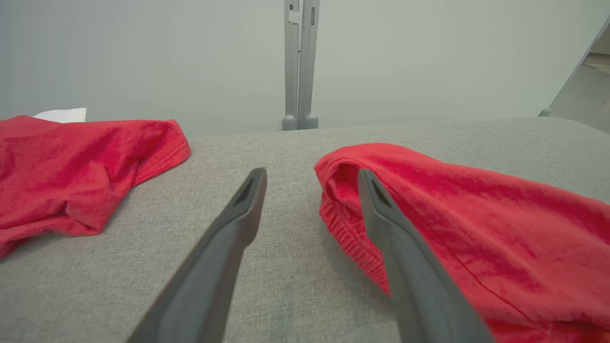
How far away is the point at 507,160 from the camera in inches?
12.31

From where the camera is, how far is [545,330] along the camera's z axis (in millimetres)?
136

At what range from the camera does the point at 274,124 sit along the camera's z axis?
66.7 centimetres

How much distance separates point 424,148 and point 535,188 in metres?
0.154

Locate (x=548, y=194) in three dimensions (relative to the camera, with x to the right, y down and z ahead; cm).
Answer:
(19.2, 2.4, 17.7)

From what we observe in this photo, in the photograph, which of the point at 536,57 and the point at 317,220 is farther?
the point at 536,57

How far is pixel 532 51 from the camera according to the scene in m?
0.683

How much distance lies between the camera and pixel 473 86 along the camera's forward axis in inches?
28.33

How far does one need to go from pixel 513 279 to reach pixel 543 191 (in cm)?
8.6

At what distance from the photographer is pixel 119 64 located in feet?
1.645

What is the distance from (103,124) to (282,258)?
0.233m

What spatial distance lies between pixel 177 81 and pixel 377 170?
22.62 inches

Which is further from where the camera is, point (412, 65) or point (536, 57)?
point (536, 57)

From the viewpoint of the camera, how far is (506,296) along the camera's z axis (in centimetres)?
13.1

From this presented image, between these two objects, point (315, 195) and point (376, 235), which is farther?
point (315, 195)

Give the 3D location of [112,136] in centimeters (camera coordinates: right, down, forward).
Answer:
(-20.2, -2.9, 23.9)

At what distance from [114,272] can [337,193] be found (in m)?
0.180

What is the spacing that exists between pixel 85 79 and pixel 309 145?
1.825 ft

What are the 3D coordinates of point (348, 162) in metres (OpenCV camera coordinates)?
(0.024, -0.001, 0.131)

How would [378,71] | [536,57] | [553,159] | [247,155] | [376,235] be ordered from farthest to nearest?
[536,57], [378,71], [553,159], [247,155], [376,235]

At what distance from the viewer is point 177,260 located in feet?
0.594

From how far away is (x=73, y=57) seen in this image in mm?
474

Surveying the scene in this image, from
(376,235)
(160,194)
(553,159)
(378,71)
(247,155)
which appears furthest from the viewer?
(378,71)
